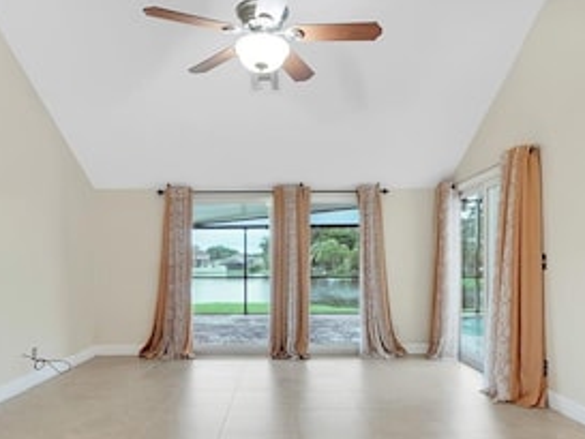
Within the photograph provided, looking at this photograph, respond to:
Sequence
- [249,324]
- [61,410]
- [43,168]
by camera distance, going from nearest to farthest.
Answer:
[61,410] < [43,168] < [249,324]

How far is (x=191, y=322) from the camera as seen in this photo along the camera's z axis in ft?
20.5

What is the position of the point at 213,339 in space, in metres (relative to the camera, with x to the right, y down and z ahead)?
(-1.19, 1.83, 7.69)

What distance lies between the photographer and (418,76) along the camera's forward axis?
484 centimetres

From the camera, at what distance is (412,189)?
21.4ft

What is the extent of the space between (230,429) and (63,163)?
3.48 m

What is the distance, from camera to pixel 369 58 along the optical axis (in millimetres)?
4657

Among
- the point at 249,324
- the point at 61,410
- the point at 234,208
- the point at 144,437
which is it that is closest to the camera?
the point at 144,437

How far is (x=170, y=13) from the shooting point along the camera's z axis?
2774 mm

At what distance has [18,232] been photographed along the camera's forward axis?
4518 millimetres

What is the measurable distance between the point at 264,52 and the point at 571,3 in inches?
90.8

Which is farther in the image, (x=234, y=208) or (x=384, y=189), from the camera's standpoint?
(x=234, y=208)

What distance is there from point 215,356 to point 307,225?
1932 millimetres

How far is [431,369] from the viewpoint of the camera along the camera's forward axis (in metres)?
5.49

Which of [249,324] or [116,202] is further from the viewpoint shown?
[249,324]

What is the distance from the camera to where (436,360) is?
19.6 feet

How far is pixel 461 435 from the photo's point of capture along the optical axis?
332cm

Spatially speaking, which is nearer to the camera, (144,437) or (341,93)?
(144,437)

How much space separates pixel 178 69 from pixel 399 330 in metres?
3.93

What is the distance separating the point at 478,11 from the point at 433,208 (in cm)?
273

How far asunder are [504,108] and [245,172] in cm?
283

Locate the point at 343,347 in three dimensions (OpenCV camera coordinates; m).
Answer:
(0.63, 1.63, 6.43)

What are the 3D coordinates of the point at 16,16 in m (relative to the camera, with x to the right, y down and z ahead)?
(-2.14, -1.55, 4.17)
